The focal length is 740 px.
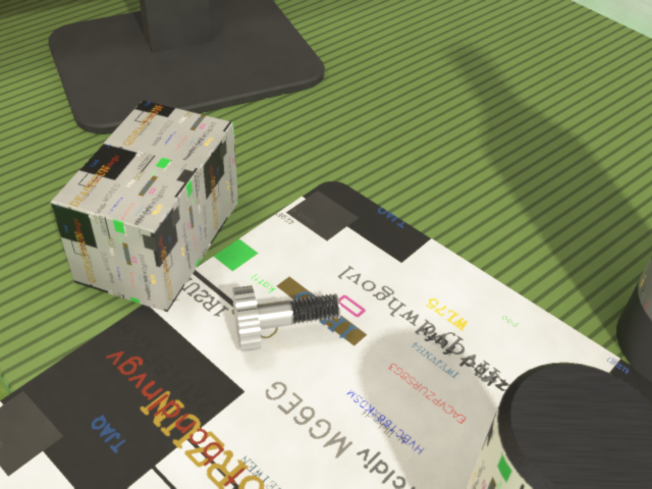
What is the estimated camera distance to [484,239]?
0.525 metres

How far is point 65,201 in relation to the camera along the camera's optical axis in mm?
428

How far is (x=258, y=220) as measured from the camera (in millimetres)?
529

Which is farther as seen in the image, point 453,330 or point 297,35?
point 297,35

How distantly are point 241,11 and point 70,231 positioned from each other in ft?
1.168

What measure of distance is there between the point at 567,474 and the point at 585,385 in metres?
0.041

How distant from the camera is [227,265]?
0.497 m

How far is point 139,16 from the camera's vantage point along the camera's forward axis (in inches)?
27.57

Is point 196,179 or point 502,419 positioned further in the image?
point 196,179

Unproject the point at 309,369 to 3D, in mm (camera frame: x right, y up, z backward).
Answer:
(-10, -74, -442)

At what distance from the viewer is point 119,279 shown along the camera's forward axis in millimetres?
459

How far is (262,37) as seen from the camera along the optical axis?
26.89 inches

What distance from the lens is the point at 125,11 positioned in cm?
72.6

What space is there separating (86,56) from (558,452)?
536 mm

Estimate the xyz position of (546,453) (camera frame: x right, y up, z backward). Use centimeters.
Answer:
(8.1, -7.7, -27.5)

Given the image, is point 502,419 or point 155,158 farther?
point 155,158

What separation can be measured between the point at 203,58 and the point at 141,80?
0.062 meters
